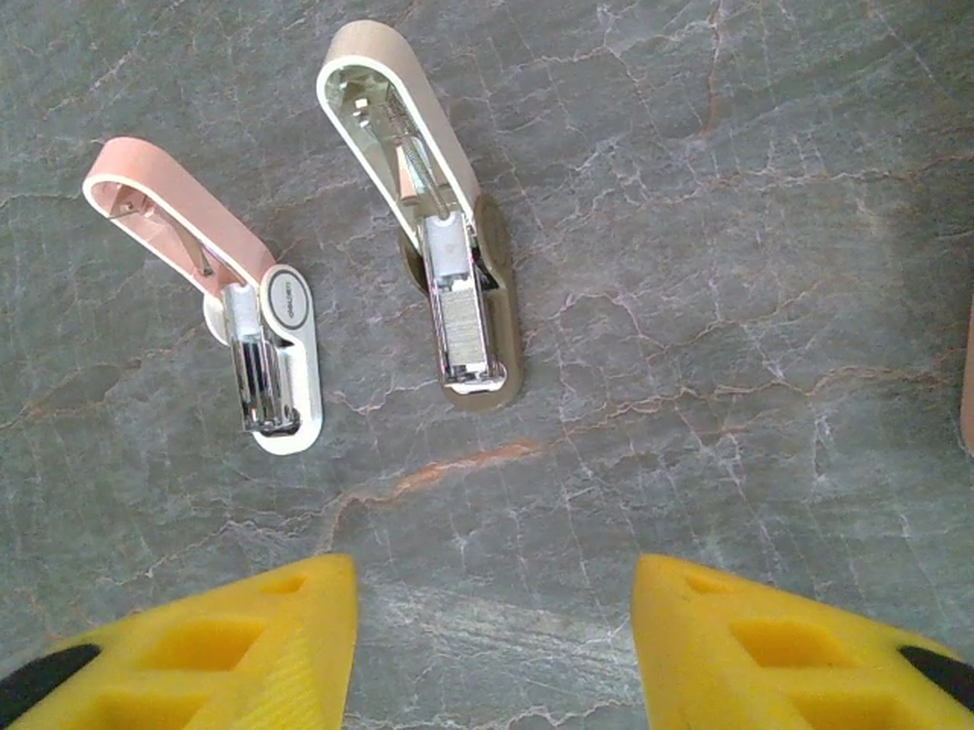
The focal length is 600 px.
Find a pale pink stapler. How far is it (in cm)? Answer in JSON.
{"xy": [259, 311], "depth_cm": 19.7}
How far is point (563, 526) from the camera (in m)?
0.19
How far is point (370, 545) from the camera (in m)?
0.21
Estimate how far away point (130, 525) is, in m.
0.25
